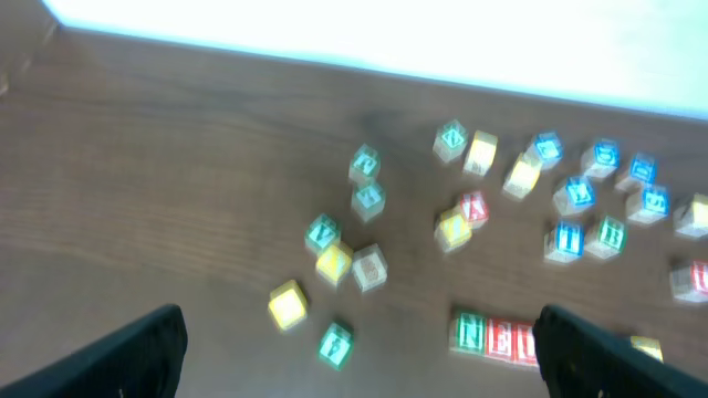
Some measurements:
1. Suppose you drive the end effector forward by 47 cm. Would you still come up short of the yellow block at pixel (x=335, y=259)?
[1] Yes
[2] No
[2] No
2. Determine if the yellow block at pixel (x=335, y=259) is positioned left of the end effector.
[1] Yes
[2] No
[1] Yes
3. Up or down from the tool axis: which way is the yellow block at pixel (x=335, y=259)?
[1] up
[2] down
[2] down
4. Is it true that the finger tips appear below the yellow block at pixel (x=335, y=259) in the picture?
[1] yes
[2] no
[1] yes
